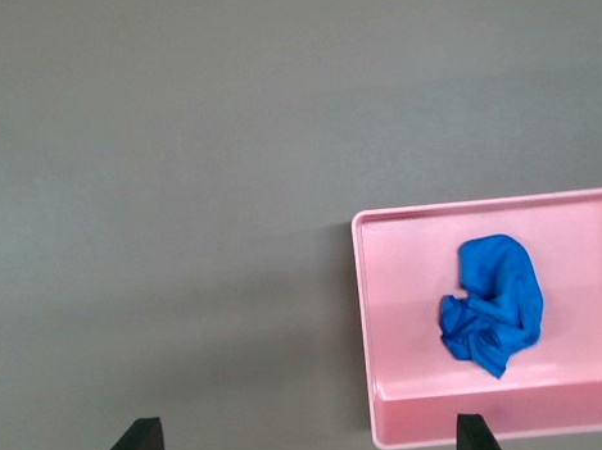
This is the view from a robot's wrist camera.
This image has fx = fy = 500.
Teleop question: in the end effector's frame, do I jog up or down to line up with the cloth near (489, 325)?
down
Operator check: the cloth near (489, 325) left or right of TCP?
right
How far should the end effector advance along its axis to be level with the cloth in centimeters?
37.6 cm
